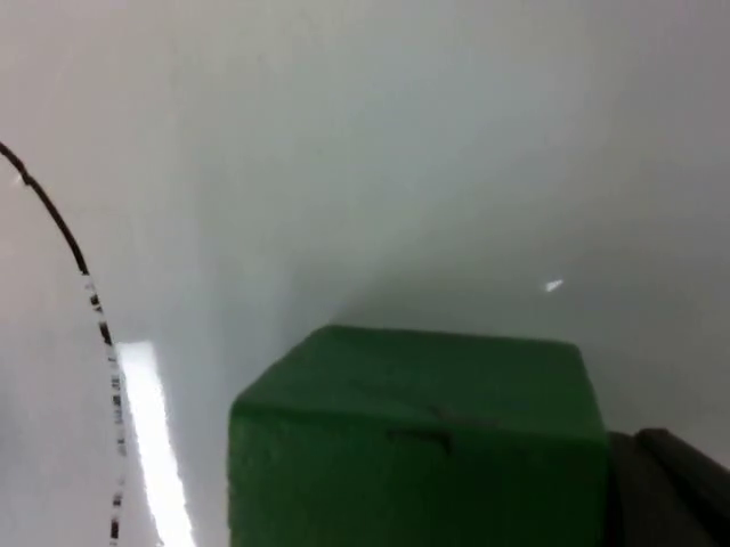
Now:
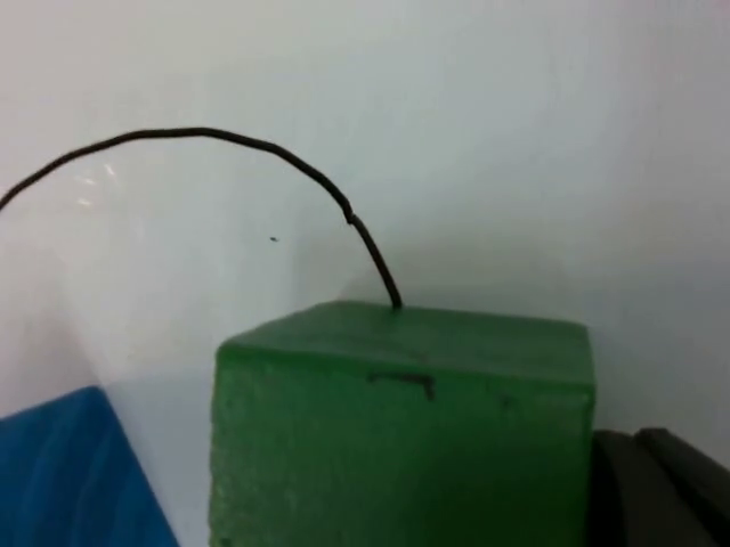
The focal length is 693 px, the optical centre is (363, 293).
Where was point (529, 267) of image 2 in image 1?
[182, 210]
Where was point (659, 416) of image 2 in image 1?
[300, 330]
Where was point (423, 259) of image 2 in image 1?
[95, 211]
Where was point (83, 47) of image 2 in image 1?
out of view
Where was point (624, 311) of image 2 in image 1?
[261, 242]
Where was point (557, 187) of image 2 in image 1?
[192, 137]
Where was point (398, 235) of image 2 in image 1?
[71, 192]
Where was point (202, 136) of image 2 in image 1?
out of view
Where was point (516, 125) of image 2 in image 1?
[151, 84]
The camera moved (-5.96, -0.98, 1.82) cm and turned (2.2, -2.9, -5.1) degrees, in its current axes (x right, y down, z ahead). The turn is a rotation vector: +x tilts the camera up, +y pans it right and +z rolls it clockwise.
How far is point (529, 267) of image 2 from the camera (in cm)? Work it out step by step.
Same point in image 1: (182, 210)
Lens distortion: small
With the camera's turn undone = (182, 210) rotated by (-2.2, 2.9, 5.1) degrees = (226, 224)
Shift in x = 226 - 529 = -303 px
Pixels from centre = 226 - 363 = -137 px
Depth = (focal length * move right - pixels from centre * move ahead) / shift = (693 * (-5.96) - (-137) * 1.82) / (-303) = (-4130.28 - (-249.34)) / (-303) = -3880.94 / (-303) = 12.8 cm
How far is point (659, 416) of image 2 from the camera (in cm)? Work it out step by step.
Same point in image 1: (300, 330)
Lens distortion: small
With the camera's turn undone = (300, 330) rotated by (-2.2, 2.9, 5.1) degrees = (331, 352)
Shift in x = 331 - 659 = -328 px
Pixels from centre = 331 - 363 = -32 px
Depth = (focal length * move right - pixels from centre * move ahead) / shift = (693 * (-5.96) - (-32) * 1.82) / (-328) = (-4130.28 - (-58.24)) / (-328) = -4072.04 / (-328) = 12.4 cm
